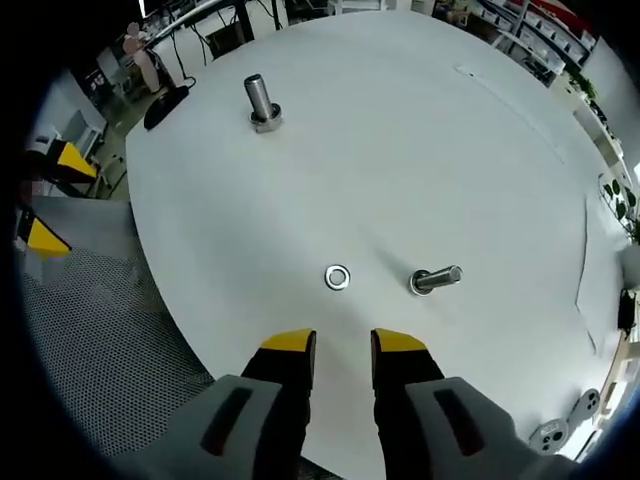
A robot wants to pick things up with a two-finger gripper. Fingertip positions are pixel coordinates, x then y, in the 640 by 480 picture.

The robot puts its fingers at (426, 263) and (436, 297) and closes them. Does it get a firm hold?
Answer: Yes

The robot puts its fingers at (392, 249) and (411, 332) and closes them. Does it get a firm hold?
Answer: No

